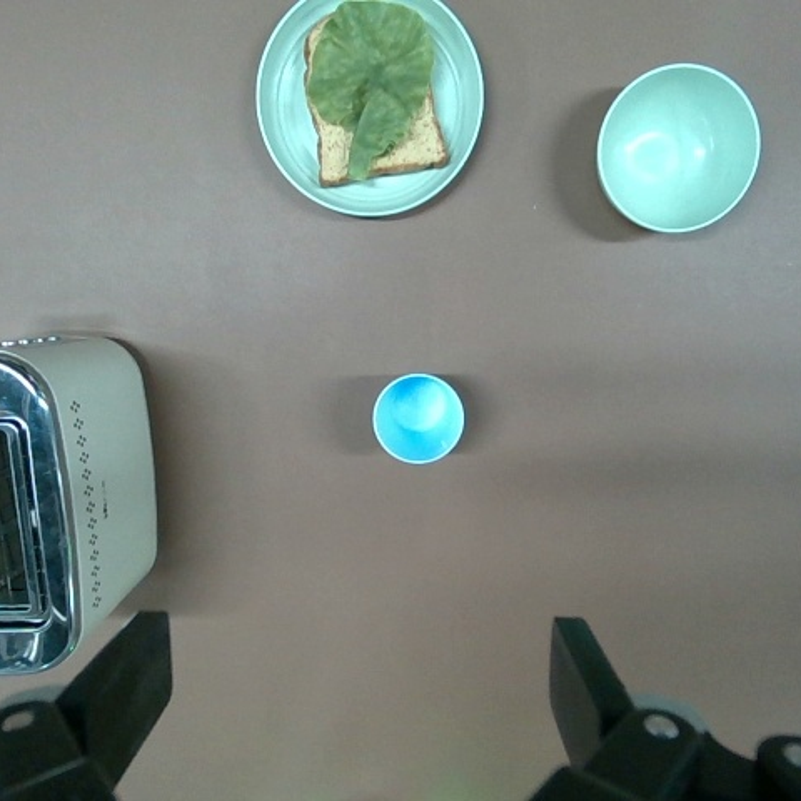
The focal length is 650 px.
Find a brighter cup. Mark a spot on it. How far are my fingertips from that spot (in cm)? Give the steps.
Where the fingertips would meet: at (361, 652), depth ≈ 16.4 cm
Brighter cup: at (418, 419), depth ≈ 62.9 cm
Forward = object depth - fingertip depth = 62.9 - 16.4 = 46.5 cm
Right of the fingertips ≈ 2.5 cm
Down from the fingertips ≈ -5.1 cm
Straight-line distance = sqrt(forward^2 + right^2 + down^2) = sqrt(46.5^2 + 2.5^2 + (-5.1)^2) = 46.8 cm
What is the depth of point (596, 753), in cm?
10.0
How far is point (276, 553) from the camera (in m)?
0.660
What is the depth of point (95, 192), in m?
0.602
